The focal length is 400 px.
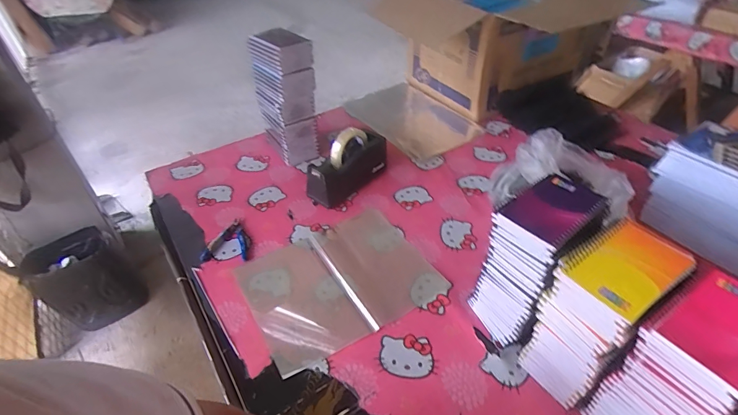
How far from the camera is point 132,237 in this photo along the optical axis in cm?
214.2

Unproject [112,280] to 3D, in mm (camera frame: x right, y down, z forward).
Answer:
(-1049, 301, 1656)

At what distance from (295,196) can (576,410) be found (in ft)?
2.175

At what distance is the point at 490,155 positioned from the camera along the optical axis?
3.420 ft

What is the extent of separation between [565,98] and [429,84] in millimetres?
412

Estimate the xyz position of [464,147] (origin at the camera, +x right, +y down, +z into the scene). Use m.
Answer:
(0.256, -0.162, 1.081)

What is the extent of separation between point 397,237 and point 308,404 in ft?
1.186

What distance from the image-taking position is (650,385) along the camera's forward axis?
447 millimetres

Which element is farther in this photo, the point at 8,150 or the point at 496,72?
the point at 8,150

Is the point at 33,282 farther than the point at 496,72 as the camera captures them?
Yes

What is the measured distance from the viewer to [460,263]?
772mm

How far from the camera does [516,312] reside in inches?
22.78

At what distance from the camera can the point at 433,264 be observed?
2.536ft

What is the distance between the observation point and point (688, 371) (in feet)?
1.289

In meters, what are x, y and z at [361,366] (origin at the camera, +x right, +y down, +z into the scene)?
(-0.011, 0.245, 0.622)

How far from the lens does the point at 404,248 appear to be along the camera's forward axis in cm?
80.7

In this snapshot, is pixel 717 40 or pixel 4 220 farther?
pixel 717 40

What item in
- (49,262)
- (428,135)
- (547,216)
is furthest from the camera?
(49,262)

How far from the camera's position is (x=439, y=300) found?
2.325 ft

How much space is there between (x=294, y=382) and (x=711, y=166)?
796 mm

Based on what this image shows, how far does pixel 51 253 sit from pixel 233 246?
1436 mm

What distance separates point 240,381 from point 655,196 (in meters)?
0.855

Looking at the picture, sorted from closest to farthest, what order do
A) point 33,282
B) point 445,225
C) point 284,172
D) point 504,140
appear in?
point 445,225
point 284,172
point 504,140
point 33,282
